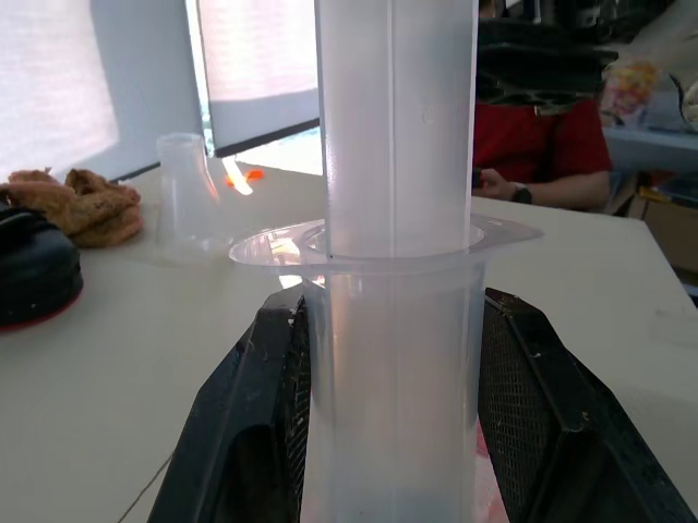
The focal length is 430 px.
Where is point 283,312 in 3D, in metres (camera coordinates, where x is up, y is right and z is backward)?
(-0.010, -0.013, -0.083)

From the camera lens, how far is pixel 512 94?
13.3cm

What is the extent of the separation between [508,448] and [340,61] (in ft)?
0.239

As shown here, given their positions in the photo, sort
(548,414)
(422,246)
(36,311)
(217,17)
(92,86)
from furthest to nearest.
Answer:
(217,17)
(92,86)
(36,311)
(422,246)
(548,414)

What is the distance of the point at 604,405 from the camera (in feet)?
0.201

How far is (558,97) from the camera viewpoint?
133 mm

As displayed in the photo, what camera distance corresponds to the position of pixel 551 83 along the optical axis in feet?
0.424

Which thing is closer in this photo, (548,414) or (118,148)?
(548,414)

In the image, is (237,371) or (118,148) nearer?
(237,371)

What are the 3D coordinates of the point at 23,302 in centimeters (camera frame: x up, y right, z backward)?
(-3.5, -28.5, -37.3)

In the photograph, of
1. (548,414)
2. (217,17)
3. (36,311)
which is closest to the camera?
(548,414)

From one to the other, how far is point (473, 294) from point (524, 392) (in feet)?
0.069

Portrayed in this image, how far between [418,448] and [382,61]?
7.4 cm

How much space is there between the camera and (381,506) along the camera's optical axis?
0.090m

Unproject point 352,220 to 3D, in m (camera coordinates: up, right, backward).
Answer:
(0.008, 0.001, -0.081)

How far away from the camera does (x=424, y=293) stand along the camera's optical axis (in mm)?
80

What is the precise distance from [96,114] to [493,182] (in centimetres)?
82.0

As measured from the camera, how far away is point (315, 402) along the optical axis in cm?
9.4

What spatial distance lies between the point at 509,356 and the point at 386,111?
0.155 feet

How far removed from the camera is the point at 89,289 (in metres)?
0.422

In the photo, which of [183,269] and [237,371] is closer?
[237,371]

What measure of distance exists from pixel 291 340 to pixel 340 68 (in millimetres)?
49

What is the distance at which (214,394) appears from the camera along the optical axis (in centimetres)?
6.4
